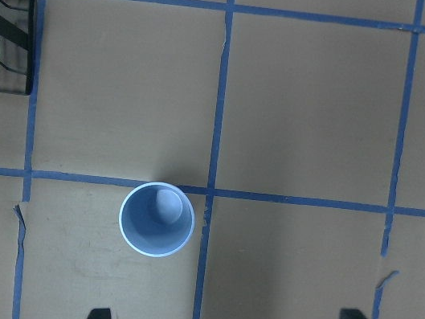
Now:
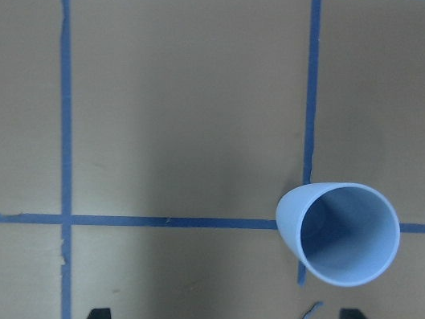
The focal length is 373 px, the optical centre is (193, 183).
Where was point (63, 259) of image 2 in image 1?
[205, 221]
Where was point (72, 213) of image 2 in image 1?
[215, 187]
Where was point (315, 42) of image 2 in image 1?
[411, 71]
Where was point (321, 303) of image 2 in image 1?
[397, 272]
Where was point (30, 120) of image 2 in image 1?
[192, 115]
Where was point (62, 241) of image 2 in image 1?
[205, 208]
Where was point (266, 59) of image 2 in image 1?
[372, 81]
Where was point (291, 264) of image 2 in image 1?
[377, 240]
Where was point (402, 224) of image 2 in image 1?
out of view
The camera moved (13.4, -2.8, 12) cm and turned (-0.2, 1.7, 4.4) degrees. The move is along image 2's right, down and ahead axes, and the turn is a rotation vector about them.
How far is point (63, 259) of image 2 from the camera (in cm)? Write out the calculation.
In image 1: (205, 221)
Lens distortion: small
With the camera's turn undone = (205, 221) rotated by (0.2, -1.7, -4.4) degrees = (197, 219)
Parallax in x = 197 - 63 = 134 px
Pixels from centre = 197 - 193 = 4 px
Depth = (focal length × move right - pixels from centre × move ahead) / parallax = (373 × 13.4 - 4 × 12) / 134 = (4998.2 - 48) / 134 = 4950.2 / 134 = 36.9 cm
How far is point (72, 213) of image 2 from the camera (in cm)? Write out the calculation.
In image 1: (215, 187)
Lens distortion: small
With the camera's turn undone = (215, 187) rotated by (0.2, -1.7, -4.4) degrees = (204, 184)
Parallax in x = 204 - 72 = 132 px
Pixels from centre = 204 - 193 = 11 px
Depth = (focal length × move right - pixels from centre × move ahead) / parallax = (373 × 13.4 - 11 × 12) / 132 = (4998.2 - 132) / 132 = 4866.2 / 132 = 36.9 cm
